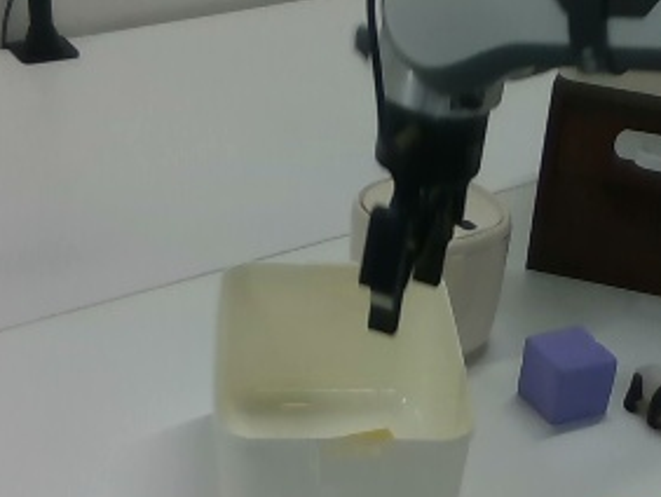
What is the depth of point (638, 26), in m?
0.719
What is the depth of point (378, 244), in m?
0.960
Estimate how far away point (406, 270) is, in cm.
98.8
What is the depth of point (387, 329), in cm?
100.4
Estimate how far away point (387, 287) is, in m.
0.970
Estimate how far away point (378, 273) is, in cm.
99.1
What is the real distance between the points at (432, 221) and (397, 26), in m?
0.216
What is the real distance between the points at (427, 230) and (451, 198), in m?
0.039
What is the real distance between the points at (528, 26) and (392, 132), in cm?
22.3
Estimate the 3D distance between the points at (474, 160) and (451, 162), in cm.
2.1
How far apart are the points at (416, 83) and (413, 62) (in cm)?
12.3
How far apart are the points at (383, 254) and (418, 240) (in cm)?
4.6
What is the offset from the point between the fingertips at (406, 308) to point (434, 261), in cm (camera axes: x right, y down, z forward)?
2.1, -3.6, 2.6
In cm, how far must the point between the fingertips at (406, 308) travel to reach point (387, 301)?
6.5
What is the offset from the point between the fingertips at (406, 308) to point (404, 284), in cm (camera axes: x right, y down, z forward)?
0.0, -1.5, -7.1
